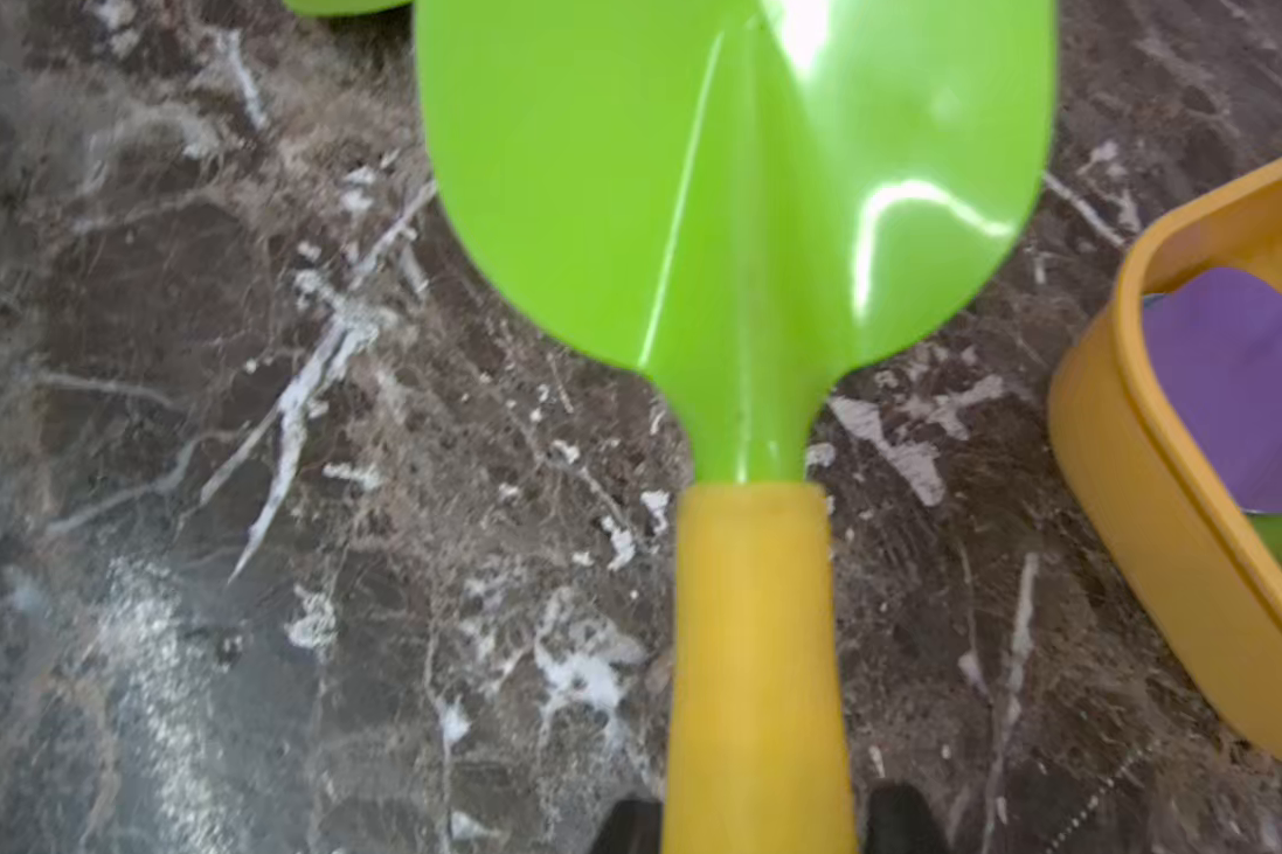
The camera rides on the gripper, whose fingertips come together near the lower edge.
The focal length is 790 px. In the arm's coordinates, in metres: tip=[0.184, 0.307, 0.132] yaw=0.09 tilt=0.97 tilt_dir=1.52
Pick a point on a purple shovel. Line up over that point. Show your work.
Purple shovel: at (1247, 347)
Where the gripper would land: (756, 843)
Offset right in the picture ≈ 0.184 m
Offset up in the picture ≈ 0.139 m
Picture right, in the arm's axes = (cos(yaw), sin(yaw)) = (cos(0.09), sin(0.09)) = (0.996, 0.090)
Picture up, in the arm's axes = (-sin(yaw), cos(yaw)) = (-0.090, 0.996)
Move = offset right × picture right + offset up × picture up = 0.184 × (0.996, 0.090) + 0.139 × (-0.090, 0.996) = (0.171, 0.155) m
Target = tip + move = (0.184, 0.307) + (0.171, 0.155) = (0.355, 0.462) m
Length of the move = √(0.171² + 0.155²) = 0.231 m
Lined up to begin with (within 0.02 m)? 0.231 ≥ 0.02, so no
